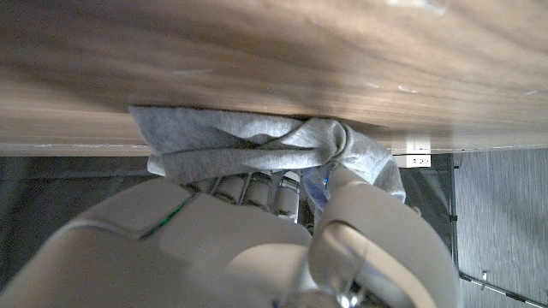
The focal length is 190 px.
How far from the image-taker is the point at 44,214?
2.755ft
